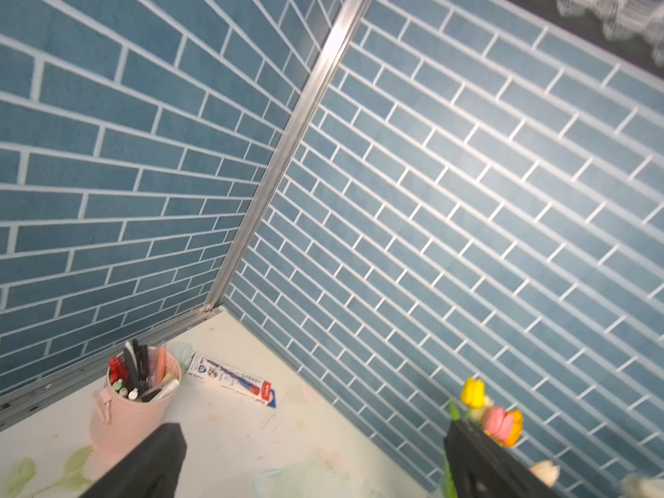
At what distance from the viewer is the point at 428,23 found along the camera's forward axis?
20.57 inches

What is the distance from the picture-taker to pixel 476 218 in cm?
56.5

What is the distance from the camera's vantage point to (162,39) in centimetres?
31.1

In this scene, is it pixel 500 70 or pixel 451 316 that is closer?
pixel 500 70

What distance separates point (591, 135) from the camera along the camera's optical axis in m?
0.497

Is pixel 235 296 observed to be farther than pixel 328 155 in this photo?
Yes

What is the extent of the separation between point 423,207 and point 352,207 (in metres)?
0.146

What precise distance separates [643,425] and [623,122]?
527mm

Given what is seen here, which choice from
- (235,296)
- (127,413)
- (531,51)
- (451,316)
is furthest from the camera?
(235,296)

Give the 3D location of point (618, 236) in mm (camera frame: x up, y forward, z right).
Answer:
(18, 514, 489)

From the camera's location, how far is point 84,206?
1.103 feet

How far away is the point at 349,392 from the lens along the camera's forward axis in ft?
2.309

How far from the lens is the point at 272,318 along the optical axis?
0.728 m

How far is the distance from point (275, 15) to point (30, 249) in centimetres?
45.3

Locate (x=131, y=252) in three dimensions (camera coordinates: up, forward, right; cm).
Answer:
(-0.6, 44.6, -33.7)

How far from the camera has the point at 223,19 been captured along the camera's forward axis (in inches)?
14.53

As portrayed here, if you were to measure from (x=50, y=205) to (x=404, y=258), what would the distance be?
22.66 inches
